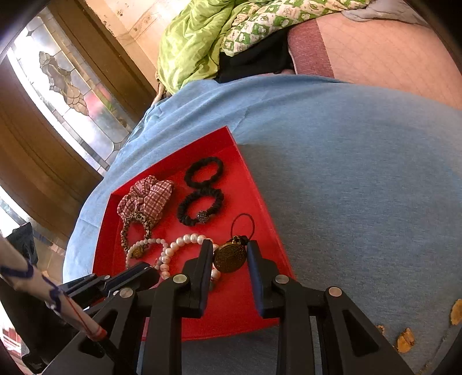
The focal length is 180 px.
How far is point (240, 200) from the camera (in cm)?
19.3
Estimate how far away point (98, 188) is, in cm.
40.9
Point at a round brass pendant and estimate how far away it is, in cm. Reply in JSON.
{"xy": [229, 257], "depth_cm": 12.1}
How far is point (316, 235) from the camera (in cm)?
13.7
